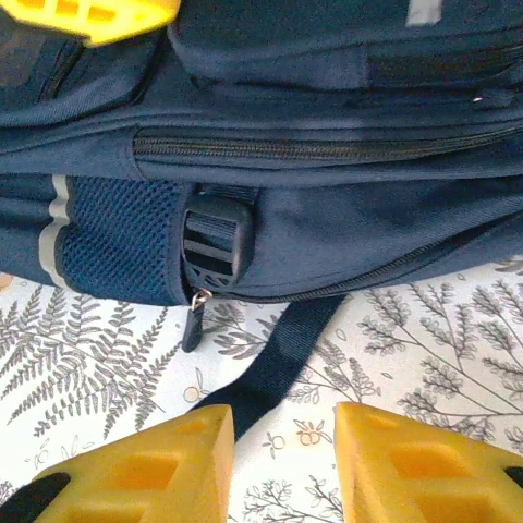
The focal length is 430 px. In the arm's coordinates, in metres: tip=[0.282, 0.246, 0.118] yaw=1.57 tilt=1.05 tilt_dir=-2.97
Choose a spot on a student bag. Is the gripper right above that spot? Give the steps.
Student bag: pixel (385, 206)
Spot straight below the gripper: (353, 477)
Error right in the image ≈ 0.031 m
Error up in the image ≈ 0.088 m
Image right, in the arm's axes = (cos(yaw), sin(yaw)) = (cos(1.57), sin(1.57)) = (0.001, 1.000)
Image up, in the arm's axes = (-sin(yaw), cos(yaw)) = (-1.000, 0.001)
Move = error right · image right + error up · image up = 0.031 · (0.001, 1.000) + 0.088 · (-1.000, 0.001) = (-0.088, 0.031) m
Target = tip + move = (0.282, 0.246) + (-0.088, 0.031) = (0.194, 0.277) m
Length of the move = √((-0.088)² + 0.031²) = 0.093 m
Lined up (within 0.02 m)? 0.093 ≥ 0.02, so no
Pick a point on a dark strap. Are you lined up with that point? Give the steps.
Dark strap: pixel (277, 354)
Spot straight below the gripper: (353, 477)
Error right in the image ≈ -0.031 m
Error up in the image ≈ 0.055 m
Image right, in the arm's axes = (cos(yaw), sin(yaw)) = (cos(1.57), sin(1.57)) = (0.001, 1.000)
Image up, in the arm's axes = (-sin(yaw), cos(yaw)) = (-1.000, 0.001)
Move = error right · image right + error up · image up = -0.031 · (0.001, 1.000) + 0.055 · (-1.000, 0.001) = (-0.055, -0.031) m
Target = tip + move = (0.282, 0.246) + (-0.055, -0.031) = (0.227, 0.215) m
Length of the move = √((-0.055)² + (-0.031)²) = 0.063 m
Lined up (within 0.02 m)? 0.063 ≥ 0.02, so no
